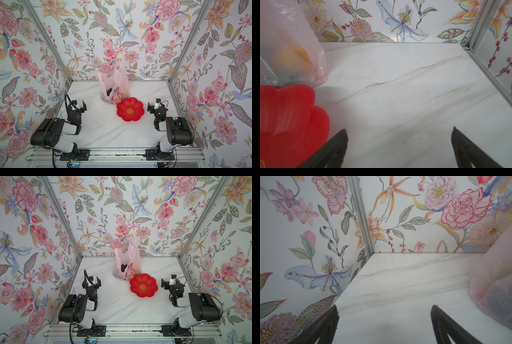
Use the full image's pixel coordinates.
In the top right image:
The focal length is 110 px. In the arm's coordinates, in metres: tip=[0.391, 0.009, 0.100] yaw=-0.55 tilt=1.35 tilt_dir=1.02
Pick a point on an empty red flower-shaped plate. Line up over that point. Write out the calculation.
Empty red flower-shaped plate: at (283, 116)
Where the gripper would land: (399, 164)
Offset right in the image ≈ -0.202 m
Offset up in the image ≈ 0.057 m
Image right, in the arm's axes = (cos(yaw), sin(yaw)) = (cos(-0.55), sin(-0.55)) = (0.853, -0.523)
Image up, in the arm's axes = (-sin(yaw), cos(yaw)) = (0.523, 0.853)
Move = offset right × image right + offset up × image up = -0.202 × (0.853, -0.523) + 0.057 × (0.523, 0.853) = (-0.142, 0.154) m
Goal = tip + move = (0.391, 0.009) + (-0.142, 0.154) = (0.249, 0.163) m
Distance to move = √((-0.142)² + 0.154²) = 0.209 m
Lined up before the move (within 0.02 m)? 0.209 ≥ 0.02, so no
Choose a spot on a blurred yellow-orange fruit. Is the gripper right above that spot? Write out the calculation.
Blurred yellow-orange fruit: at (289, 55)
Where the gripper would land: (399, 164)
Offset right in the image ≈ -0.251 m
Offset up in the image ≈ 0.171 m
Image right, in the arm's axes = (cos(yaw), sin(yaw)) = (cos(-0.55), sin(-0.55)) = (0.853, -0.523)
Image up, in the arm's axes = (-sin(yaw), cos(yaw)) = (0.523, 0.853)
Move = offset right × image right + offset up × image up = -0.251 × (0.853, -0.523) + 0.171 × (0.523, 0.853) = (-0.125, 0.277) m
Goal = tip + move = (0.391, 0.009) + (-0.125, 0.277) = (0.266, 0.286) m
Distance to move = √((-0.125)² + 0.277²) = 0.304 m
Lined up (within 0.02 m)? 0.304 ≥ 0.02, so no
